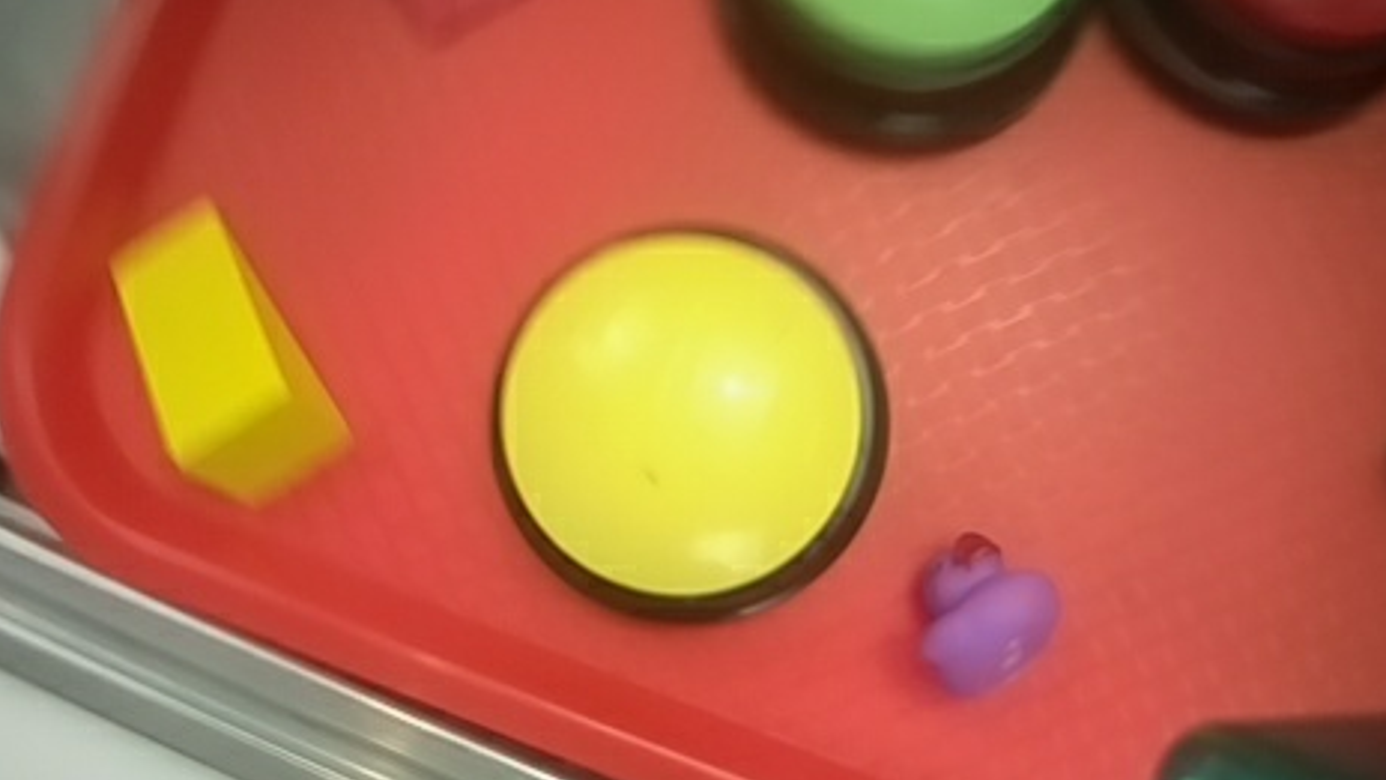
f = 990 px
(1) Please work out how wide the yellow button seen at (691,419) is. No need to be exact.
Solution: 8 centimetres
(2) need width of the purple toy
No need to be exact.
Solution: 3 centimetres
(3) How far would I have to move to get from the yellow button seen at (691,419) to the purple toy seen at (996,614) in a straight line? No need to be exact.
Solution: 8 centimetres
